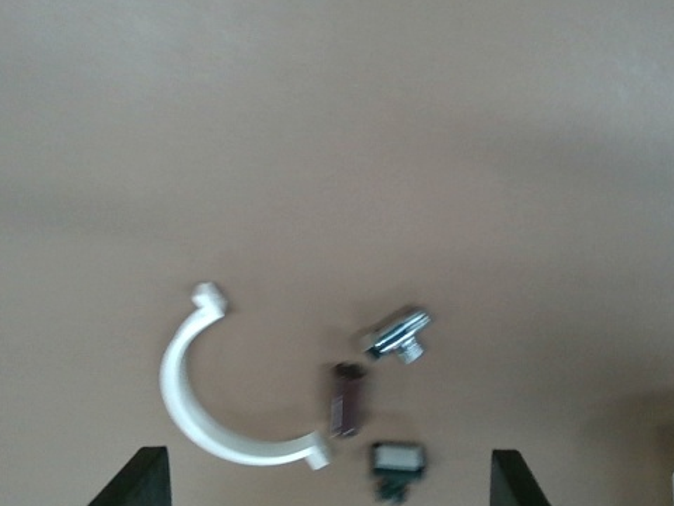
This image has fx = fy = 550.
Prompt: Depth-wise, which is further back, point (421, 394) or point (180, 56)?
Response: point (421, 394)

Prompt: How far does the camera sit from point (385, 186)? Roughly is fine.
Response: 44 centimeters

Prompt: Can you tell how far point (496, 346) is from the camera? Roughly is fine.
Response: 48 centimeters

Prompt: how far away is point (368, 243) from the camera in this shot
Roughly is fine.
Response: 46 centimeters

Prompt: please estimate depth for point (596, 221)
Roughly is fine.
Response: 44 centimeters

